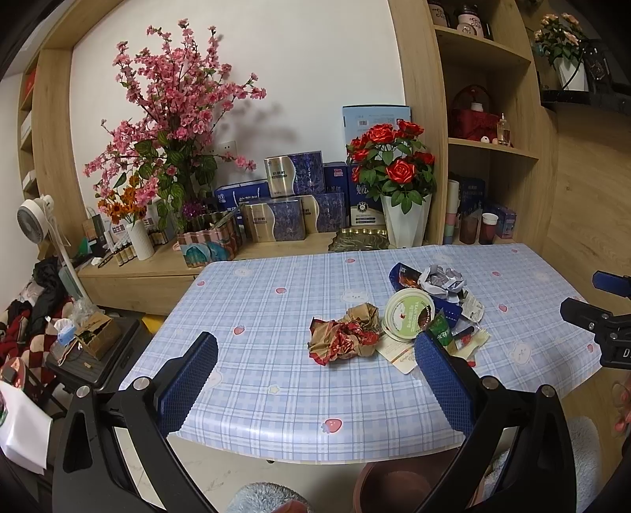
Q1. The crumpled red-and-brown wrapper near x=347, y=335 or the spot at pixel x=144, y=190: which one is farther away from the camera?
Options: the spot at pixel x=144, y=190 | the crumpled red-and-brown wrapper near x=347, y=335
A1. the spot at pixel x=144, y=190

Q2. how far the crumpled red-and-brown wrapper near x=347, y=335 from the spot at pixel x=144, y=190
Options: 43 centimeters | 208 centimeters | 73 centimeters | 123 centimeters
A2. 73 centimeters

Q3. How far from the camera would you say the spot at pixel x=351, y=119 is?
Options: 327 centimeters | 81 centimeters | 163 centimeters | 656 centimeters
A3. 81 centimeters

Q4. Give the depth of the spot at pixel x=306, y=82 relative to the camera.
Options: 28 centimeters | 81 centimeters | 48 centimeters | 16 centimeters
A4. 81 centimeters

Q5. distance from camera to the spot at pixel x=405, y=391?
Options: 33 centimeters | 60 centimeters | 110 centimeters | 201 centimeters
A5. 33 centimeters

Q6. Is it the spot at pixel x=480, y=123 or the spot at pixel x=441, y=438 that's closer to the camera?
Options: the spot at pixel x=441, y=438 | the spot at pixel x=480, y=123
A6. the spot at pixel x=441, y=438

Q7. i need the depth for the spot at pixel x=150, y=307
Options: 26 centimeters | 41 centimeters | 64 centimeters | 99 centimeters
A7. 99 centimeters

